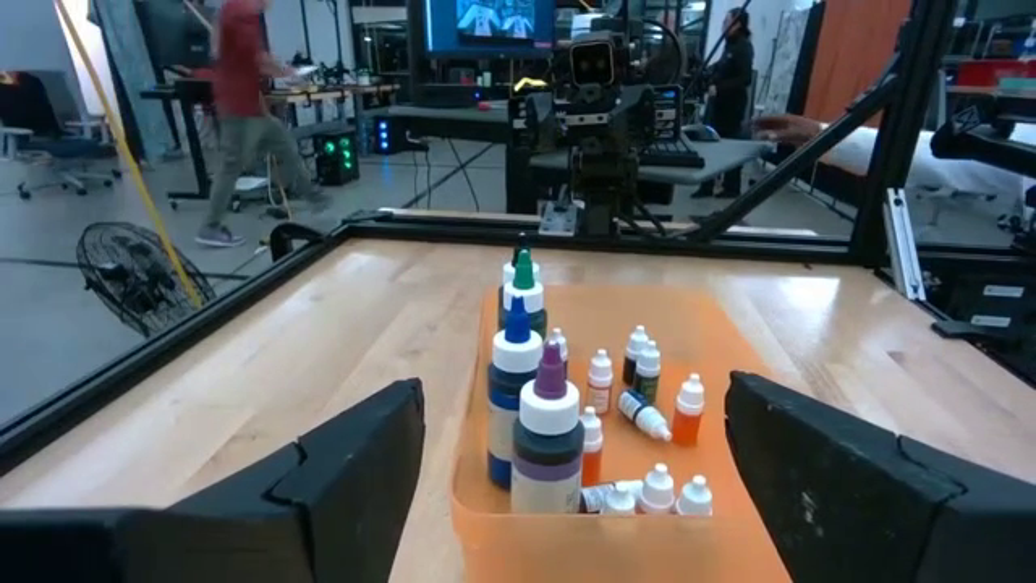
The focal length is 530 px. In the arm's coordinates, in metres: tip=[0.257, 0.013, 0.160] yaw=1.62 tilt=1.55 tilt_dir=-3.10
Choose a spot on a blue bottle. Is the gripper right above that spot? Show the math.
Blue bottle: at (515, 340)
Spot straight below the gripper: below the image
Gap right in the image ≈ -0.013 m
Gap up in the image ≈ 0.162 m
Image right, in the arm's axes = (cos(yaw), sin(yaw)) = (cos(1.62), sin(1.62)) = (-0.049, 0.999)
Image up, in the arm's axes = (-sin(yaw), cos(yaw)) = (-0.999, -0.049)
Move = gap right × image right + gap up × image up = -0.013 × (-0.049, 0.999) + 0.162 × (-0.999, -0.049) = (-0.161, -0.021) m
New position = tip + move = (0.257, 0.013) + (-0.161, -0.021) = (0.096, -0.008) m
Length of the move = √((-0.161)² + (-0.021)²) = 0.162 m
Lined up (within 0.02 m)? 0.162 ≥ 0.02, so no
